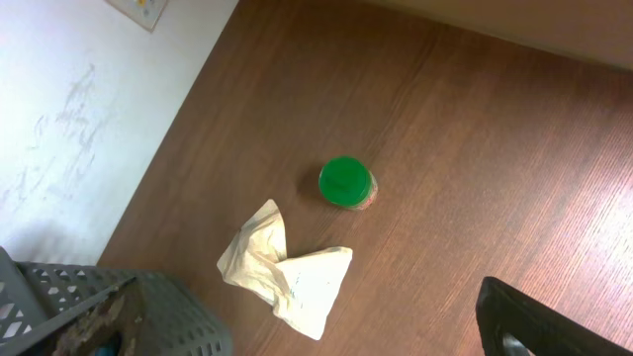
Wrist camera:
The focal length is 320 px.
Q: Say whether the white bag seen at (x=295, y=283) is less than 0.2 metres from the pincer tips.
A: No
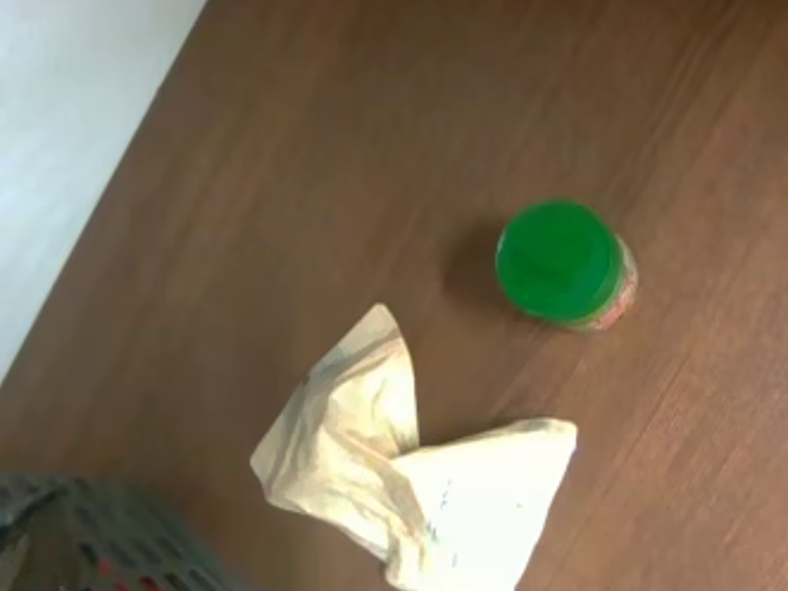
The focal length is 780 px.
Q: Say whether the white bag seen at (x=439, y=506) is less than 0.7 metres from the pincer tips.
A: Yes
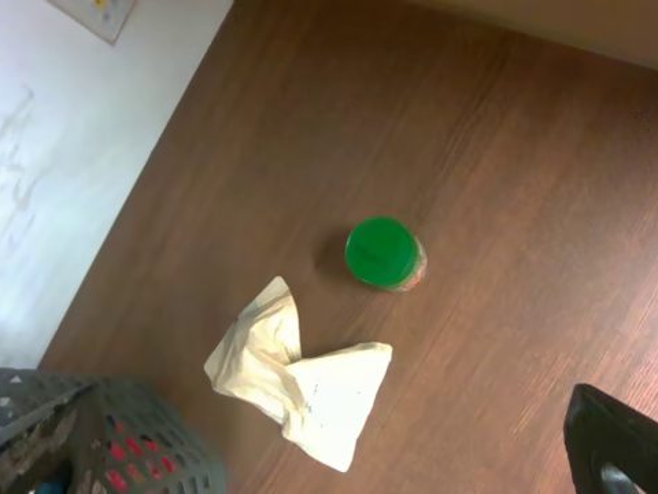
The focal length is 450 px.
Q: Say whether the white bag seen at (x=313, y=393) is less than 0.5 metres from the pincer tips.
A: Yes
